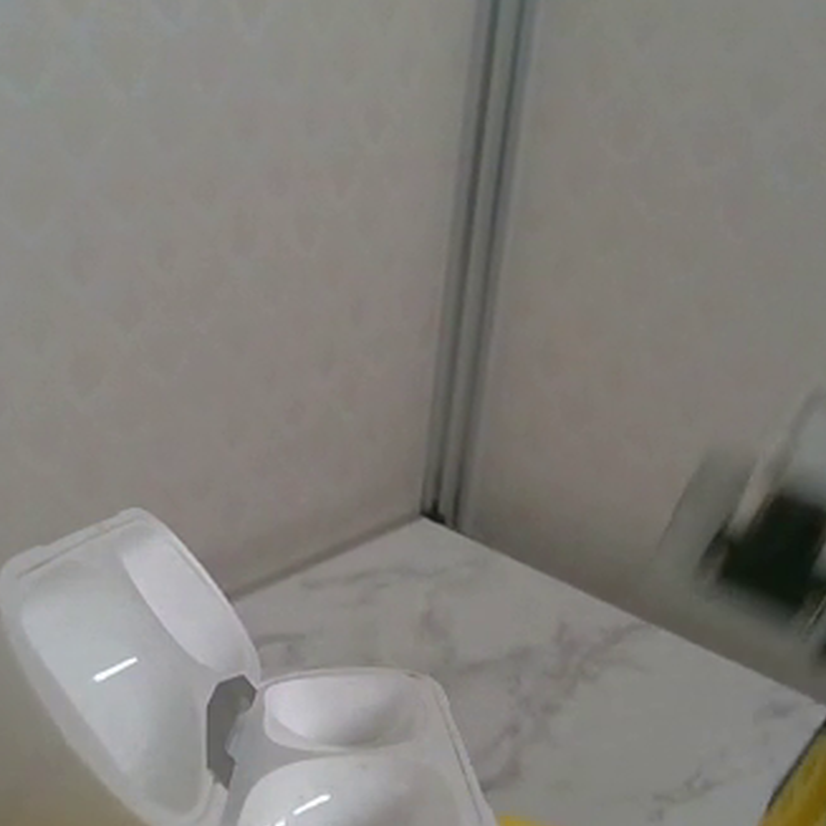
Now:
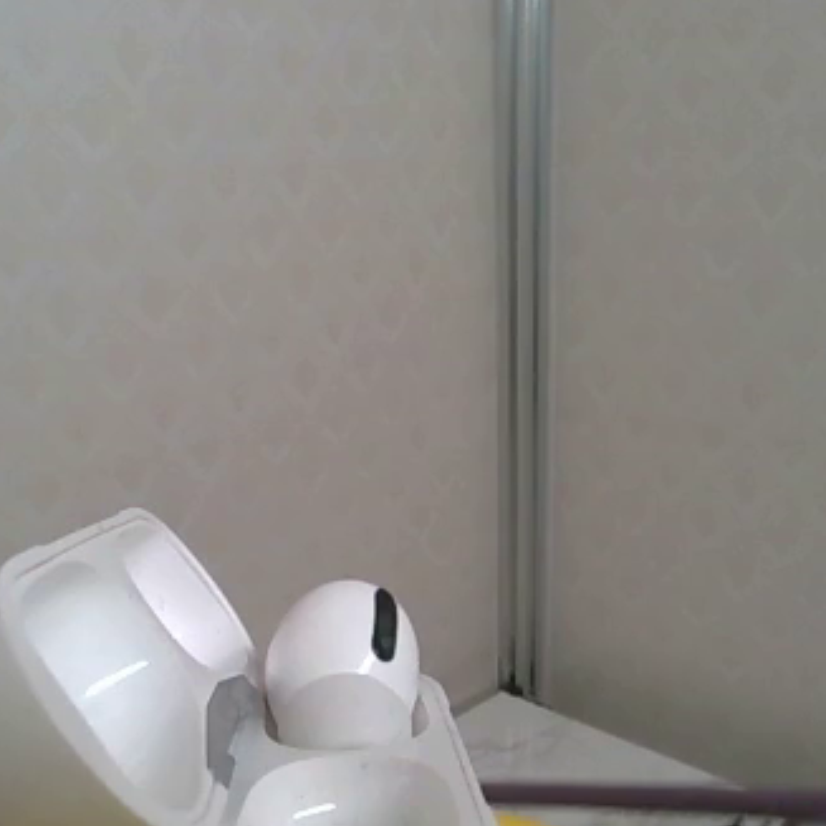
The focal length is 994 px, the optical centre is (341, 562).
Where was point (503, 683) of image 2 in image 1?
[425, 509]
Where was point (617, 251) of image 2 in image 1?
[613, 26]
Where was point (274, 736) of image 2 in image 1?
moved
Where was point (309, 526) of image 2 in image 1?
[236, 305]
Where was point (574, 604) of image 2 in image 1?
[510, 431]
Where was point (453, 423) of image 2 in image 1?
[405, 210]
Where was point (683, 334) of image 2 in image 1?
[673, 132]
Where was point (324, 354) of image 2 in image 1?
[271, 99]
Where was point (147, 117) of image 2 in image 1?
out of view
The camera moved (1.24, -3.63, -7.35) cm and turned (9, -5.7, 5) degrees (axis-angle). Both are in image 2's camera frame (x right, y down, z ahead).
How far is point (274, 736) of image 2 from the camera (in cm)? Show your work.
In image 1: it moved, so can't triangulate
Estimated depth ≈ 8.4 cm
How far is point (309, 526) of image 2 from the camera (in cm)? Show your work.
In image 1: (236, 305)
Lens distortion: small
Without the rotation = (236, 305) rotated by (-9, 5.7, -5) degrees = (322, 473)
Disparity in y = 473 - 526 = -53 px
Pixels from centre = 473 - 562 = -89 px
Depth = (focal length * move down - pixels from centre * move ahead) / disparity = (994 * (-3.63) - (-89) * (-7.35)) / (-53) = (-3608.22 - 654.15) / (-53) = -4262.37 / (-53) = 80.4 cm
